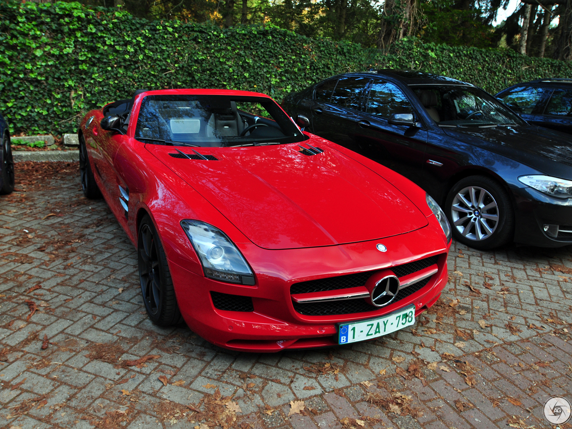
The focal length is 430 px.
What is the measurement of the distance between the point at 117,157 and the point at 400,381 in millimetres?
2908

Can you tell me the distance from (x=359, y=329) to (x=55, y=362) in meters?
1.86

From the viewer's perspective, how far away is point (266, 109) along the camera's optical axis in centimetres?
446

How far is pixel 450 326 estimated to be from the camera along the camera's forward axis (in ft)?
10.4

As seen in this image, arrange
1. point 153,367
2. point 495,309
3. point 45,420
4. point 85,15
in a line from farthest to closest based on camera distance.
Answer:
point 85,15 → point 495,309 → point 153,367 → point 45,420

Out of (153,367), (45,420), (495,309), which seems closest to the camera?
(45,420)

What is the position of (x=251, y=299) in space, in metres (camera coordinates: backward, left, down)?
(-2.42, 0.19, 0.48)

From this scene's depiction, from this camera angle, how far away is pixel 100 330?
2.98 meters

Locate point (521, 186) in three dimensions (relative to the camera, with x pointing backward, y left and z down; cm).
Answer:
(-412, -229, -27)

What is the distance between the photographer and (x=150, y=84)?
8.24 metres

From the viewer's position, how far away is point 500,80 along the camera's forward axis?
12.7 meters

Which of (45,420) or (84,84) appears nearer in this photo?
(45,420)

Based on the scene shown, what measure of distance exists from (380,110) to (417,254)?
333 centimetres

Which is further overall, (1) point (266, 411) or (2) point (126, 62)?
(2) point (126, 62)

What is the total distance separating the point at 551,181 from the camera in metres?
4.04

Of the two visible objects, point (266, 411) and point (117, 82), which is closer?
point (266, 411)

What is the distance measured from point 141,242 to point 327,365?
5.20ft

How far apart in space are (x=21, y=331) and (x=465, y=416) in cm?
287

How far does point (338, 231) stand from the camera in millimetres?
2648

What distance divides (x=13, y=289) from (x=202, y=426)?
7.28ft

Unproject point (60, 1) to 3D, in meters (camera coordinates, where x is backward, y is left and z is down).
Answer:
(-7.88, 4.11, -3.89)

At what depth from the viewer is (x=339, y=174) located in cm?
347

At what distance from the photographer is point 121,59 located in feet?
25.9
